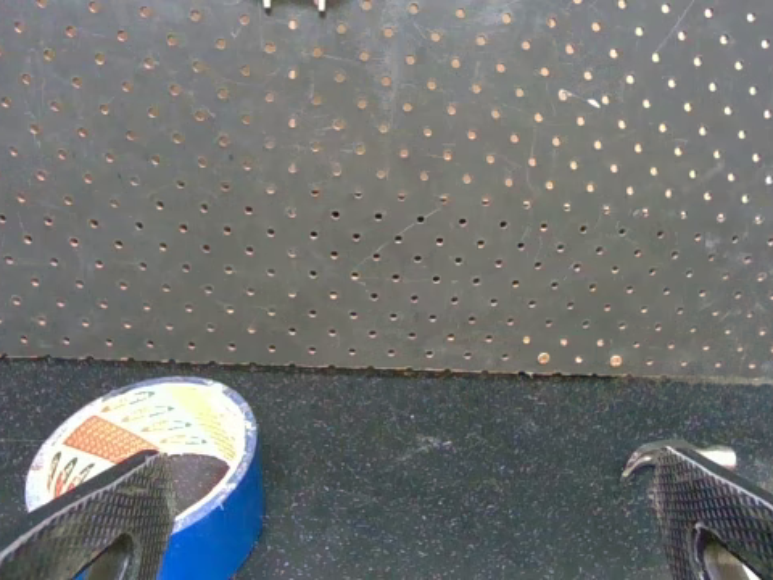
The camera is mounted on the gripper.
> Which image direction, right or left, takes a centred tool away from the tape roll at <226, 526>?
Right.
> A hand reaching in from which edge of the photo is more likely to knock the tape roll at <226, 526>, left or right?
Left.
